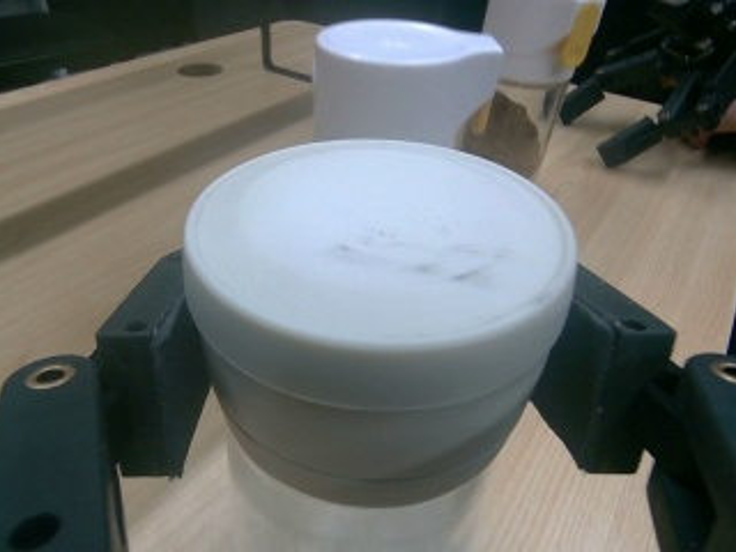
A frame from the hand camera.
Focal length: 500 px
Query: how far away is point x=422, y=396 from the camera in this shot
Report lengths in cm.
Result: About 6.7 cm.
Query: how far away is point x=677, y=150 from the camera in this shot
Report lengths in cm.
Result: About 54.8 cm.
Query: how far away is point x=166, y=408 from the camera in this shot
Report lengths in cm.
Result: About 7.5 cm.
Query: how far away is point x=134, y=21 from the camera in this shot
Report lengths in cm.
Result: About 145.5 cm.
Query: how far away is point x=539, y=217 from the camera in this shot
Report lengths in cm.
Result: About 8.8 cm.
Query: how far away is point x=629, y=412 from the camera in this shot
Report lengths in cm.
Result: About 8.4 cm.
